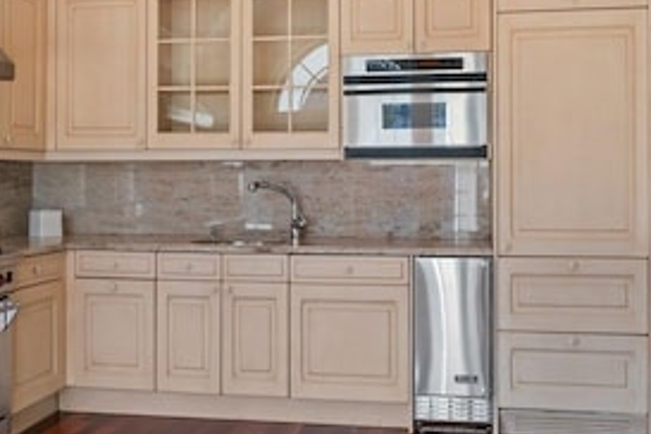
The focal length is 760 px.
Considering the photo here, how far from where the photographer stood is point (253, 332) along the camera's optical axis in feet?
12.6

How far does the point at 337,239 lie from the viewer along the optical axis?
4192 mm

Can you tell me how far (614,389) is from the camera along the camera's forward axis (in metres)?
3.52

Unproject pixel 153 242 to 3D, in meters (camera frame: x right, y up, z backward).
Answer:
(-0.92, -0.13, -4.18)

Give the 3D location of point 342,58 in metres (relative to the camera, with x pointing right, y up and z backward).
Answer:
(0.09, 0.83, -3.91)

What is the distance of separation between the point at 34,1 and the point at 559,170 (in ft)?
9.49

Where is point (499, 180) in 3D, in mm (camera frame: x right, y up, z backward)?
(835, 180, -3575)

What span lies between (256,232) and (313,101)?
0.87 metres

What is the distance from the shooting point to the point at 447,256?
3616 millimetres

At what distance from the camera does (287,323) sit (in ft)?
12.5

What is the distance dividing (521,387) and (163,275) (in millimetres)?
1851

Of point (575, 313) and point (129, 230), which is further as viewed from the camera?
point (129, 230)

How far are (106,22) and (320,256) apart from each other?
181 centimetres

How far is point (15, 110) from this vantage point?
3.95 metres

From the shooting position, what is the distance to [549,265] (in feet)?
11.6

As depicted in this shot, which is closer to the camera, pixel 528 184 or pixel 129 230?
pixel 528 184

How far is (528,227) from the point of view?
355 centimetres

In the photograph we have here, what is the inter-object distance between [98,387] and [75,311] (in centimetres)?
41

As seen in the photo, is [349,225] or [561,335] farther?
[349,225]

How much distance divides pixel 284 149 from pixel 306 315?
35.4 inches

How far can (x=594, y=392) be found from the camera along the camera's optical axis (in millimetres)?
3536
